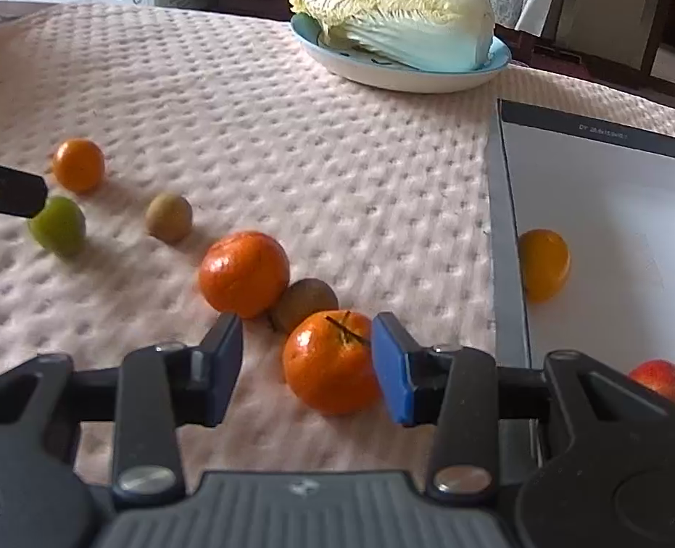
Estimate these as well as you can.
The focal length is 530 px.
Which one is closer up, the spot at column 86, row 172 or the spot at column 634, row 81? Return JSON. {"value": "spot at column 86, row 172"}
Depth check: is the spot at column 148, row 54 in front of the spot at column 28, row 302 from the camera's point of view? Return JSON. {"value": false}
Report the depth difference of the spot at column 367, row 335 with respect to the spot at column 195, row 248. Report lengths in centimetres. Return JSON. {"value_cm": -7.1}
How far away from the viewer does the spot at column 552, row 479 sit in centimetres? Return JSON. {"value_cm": 5.8}
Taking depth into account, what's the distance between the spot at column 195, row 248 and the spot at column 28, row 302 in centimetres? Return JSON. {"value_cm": 8.7}
